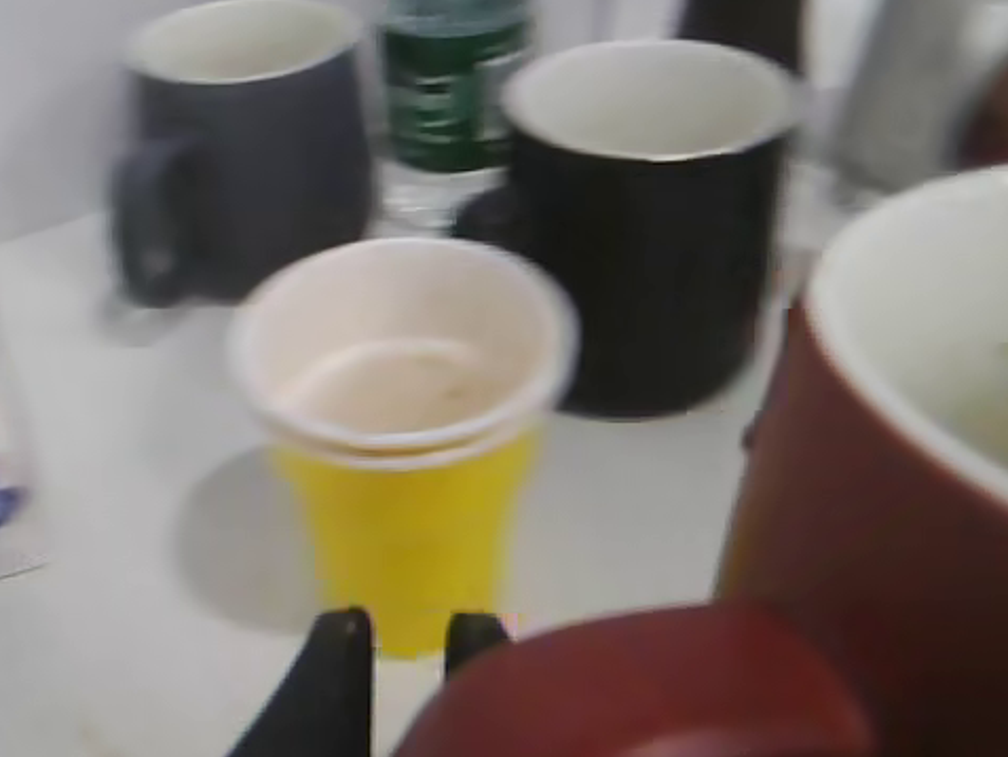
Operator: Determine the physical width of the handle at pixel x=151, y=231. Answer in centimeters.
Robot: 2.7
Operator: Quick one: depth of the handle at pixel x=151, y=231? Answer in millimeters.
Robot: 348
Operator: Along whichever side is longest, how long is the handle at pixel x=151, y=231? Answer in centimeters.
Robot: 5.7
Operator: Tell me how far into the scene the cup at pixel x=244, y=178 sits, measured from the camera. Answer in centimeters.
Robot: 34.2
